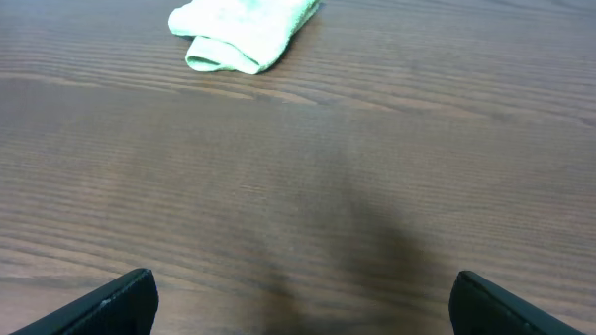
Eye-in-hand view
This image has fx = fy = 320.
Looking at point (476, 298) and point (497, 238), what sits nearer the lens is point (476, 298).
In the real scene, point (476, 298) and point (497, 238) are separated by 17 cm, point to point.
Along the optical axis, point (512, 33) is offset behind point (357, 264) by 16 cm.
Relative to the camera, point (118, 239) sits at a depth of 22 cm.
